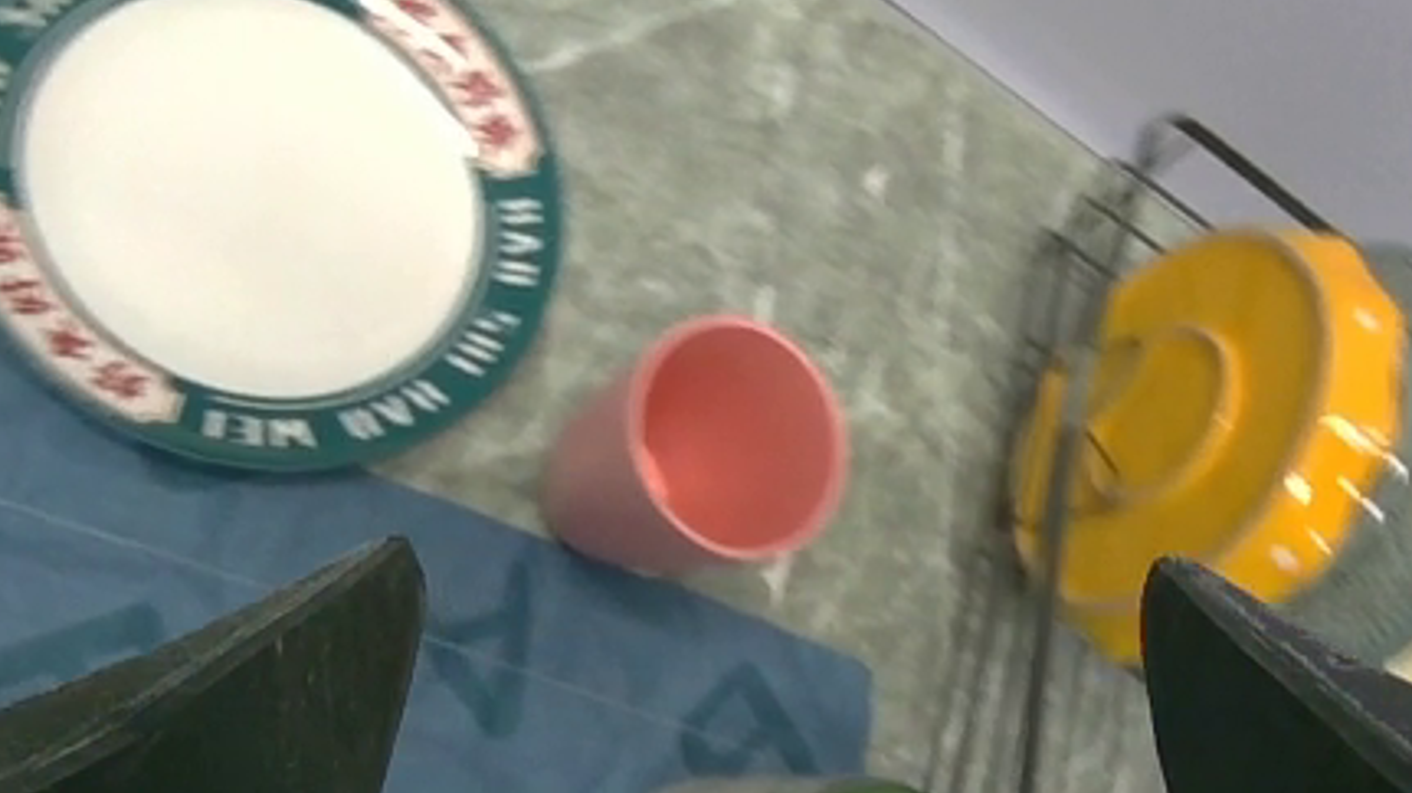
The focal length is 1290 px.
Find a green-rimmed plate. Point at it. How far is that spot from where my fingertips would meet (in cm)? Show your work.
Where the fingertips would meet: at (776, 580), depth ≈ 14.9 cm
Green-rimmed plate: at (247, 191), depth ≈ 43.3 cm
Forward = object depth − fingertip depth = 43.3 − 14.9 = 28.4 cm
Right of the fingertips ≈ -19.1 cm
Down from the fingertips ≈ -9.8 cm
Straight-line distance = √(forward² + right² + down²) = √(28.4² + (-19.1)² + (-9.8)²) = 35.6 cm
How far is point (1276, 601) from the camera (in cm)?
46.0
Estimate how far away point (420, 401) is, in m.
0.44
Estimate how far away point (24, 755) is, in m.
0.09
